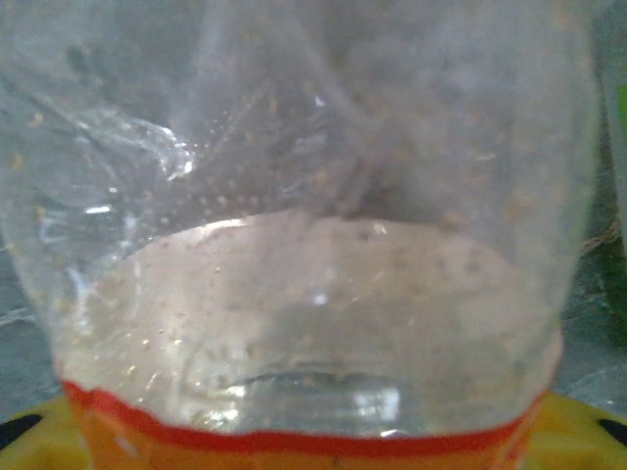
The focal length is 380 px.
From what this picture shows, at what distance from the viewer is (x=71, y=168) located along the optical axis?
8.5 cm

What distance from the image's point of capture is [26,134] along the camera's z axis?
0.264 feet

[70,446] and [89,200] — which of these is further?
[89,200]

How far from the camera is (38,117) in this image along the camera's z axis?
0.263ft

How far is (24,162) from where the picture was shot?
82 mm

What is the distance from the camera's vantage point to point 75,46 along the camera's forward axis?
0.075m

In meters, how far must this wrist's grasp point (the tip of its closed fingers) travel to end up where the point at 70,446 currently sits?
0.052

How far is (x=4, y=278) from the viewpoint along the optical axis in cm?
8.8

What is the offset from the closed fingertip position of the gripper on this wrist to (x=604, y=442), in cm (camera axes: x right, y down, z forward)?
(4.3, -0.4, -3.6)

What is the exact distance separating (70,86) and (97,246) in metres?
0.035

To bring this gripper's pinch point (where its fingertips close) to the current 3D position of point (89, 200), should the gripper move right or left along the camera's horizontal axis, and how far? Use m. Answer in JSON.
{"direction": "left", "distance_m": 0.053}

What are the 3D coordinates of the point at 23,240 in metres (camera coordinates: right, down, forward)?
(-0.068, 0.002, 0.087)

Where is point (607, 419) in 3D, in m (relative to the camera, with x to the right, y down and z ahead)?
(0.048, 0.031, 0.062)

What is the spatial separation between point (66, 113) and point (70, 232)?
0.088 feet

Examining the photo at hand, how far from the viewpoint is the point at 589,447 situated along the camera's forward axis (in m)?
0.057

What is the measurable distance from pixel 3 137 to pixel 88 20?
1.21 inches

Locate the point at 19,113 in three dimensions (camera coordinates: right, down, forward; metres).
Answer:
(-0.062, -0.025, 0.078)

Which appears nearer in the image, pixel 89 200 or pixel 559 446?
pixel 559 446

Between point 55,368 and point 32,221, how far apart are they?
3.8 centimetres

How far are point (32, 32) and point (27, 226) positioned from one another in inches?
1.61

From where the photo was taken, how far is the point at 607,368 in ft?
0.331

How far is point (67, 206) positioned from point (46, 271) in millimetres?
17

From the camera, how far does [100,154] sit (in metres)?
0.086

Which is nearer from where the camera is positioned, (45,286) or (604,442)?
(604,442)
